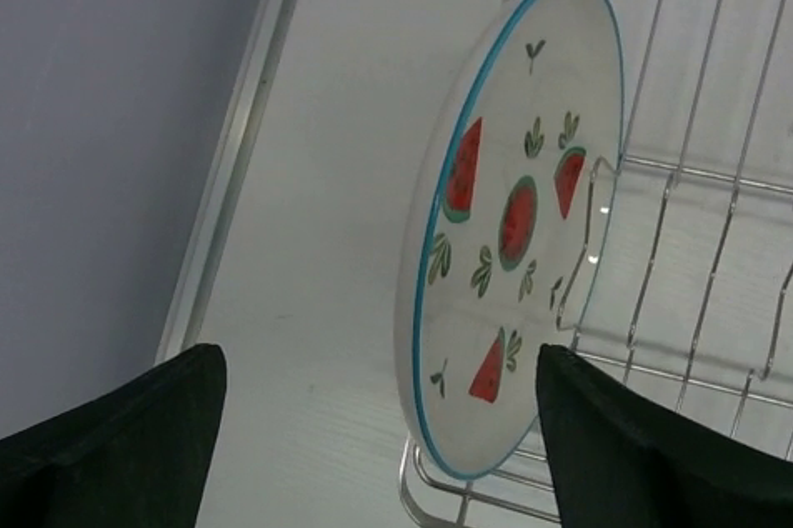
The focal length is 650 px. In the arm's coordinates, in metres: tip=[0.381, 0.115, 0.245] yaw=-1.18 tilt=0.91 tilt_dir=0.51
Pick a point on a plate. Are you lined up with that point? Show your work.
Plate: pixel (497, 235)
Going straight down, the gripper lands at: (416, 339)
Gap right in the image ≈ 0.025 m
Gap up in the image ≈ 0.037 m
Image right, in the arm's axes = (cos(yaw), sin(yaw)) = (cos(-1.18), sin(-1.18)) = (0.381, -0.925)
Image up, in the arm's axes = (-sin(yaw), cos(yaw)) = (0.925, 0.381)
Move = gap right * image right + gap up * image up = 0.025 * (0.381, -0.925) + 0.037 * (0.925, 0.381) = (0.044, -0.009) m
New position = tip + move = (0.381, 0.115) + (0.044, -0.009) = (0.425, 0.106) m
Length of the move = sqrt(0.044^2 + (-0.009)^2) = 0.045 m
Lined up (within 0.02 m)? 0.045 >= 0.02, so no
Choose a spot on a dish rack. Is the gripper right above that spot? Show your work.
Dish rack: pixel (760, 297)
Going straight down, the gripper lands at: (416, 339)
Gap right in the image ≈ 0.166 m
Gap up in the image ≈ 0.011 m
Image right, in the arm's axes = (cos(yaw), sin(yaw)) = (cos(-1.18), sin(-1.18)) = (0.381, -0.925)
Image up, in the arm's axes = (-sin(yaw), cos(yaw)) = (0.925, 0.381)
Move = gap right * image right + gap up * image up = 0.166 * (0.381, -0.925) + 0.011 * (0.925, 0.381) = (0.073, -0.149) m
New position = tip + move = (0.381, 0.115) + (0.073, -0.149) = (0.454, -0.034) m
Length of the move = sqrt(0.073^2 + (-0.149)^2) = 0.166 m
Lined up (within 0.02 m)? 0.166 >= 0.02, so no
